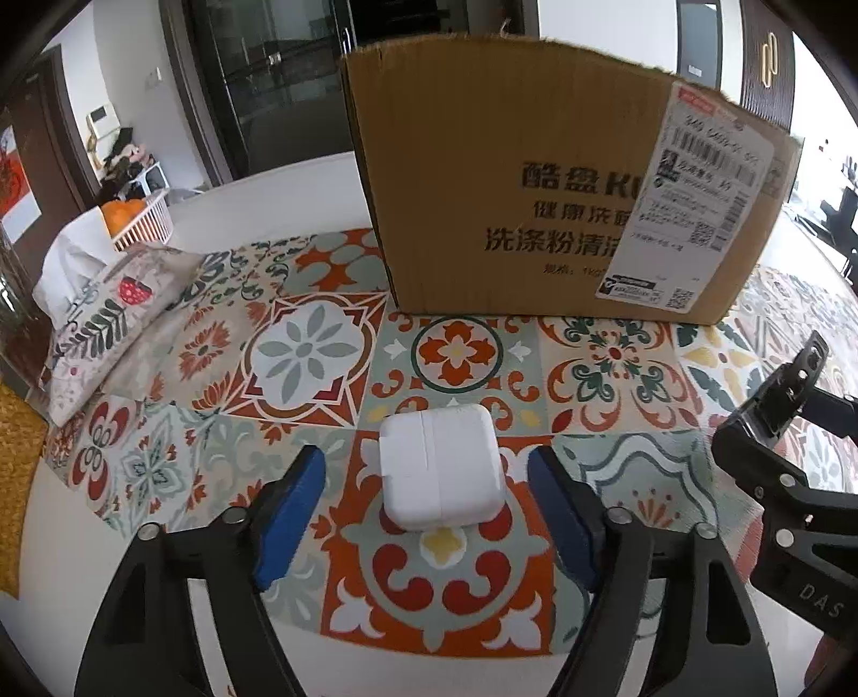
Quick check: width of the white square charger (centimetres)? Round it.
Best guess: 4 cm.
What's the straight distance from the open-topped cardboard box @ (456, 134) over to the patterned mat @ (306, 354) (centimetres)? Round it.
roughly 15 cm
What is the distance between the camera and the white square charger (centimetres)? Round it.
11 cm from the camera.
